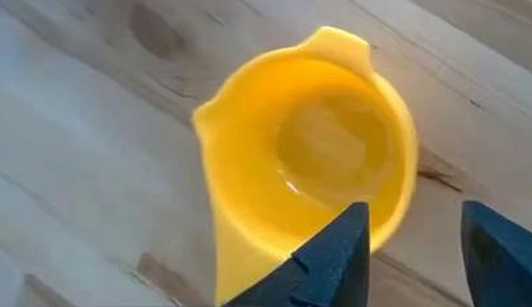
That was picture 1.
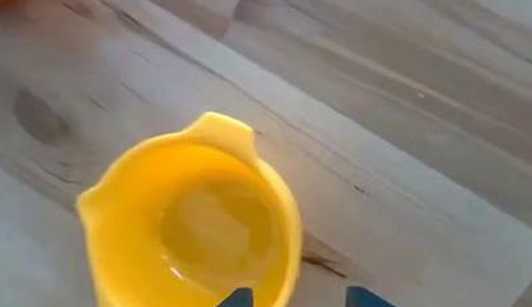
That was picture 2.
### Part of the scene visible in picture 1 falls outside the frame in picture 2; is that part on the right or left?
left

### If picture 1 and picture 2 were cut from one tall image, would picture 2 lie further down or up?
up

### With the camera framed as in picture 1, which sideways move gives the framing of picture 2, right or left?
right

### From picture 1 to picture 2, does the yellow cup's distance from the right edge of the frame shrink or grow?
grow

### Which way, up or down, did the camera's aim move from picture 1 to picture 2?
up

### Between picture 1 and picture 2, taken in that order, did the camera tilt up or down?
up

